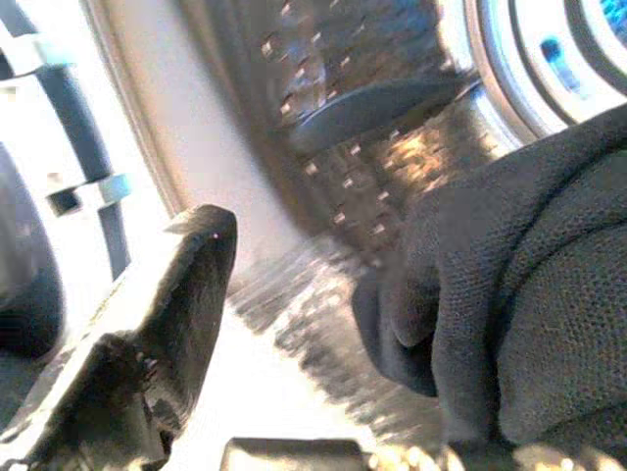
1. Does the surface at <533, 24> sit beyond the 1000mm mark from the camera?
nope
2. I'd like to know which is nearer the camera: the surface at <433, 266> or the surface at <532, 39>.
the surface at <433, 266>
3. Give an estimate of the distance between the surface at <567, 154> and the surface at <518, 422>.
46mm
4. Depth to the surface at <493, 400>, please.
80mm
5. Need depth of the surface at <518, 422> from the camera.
68mm
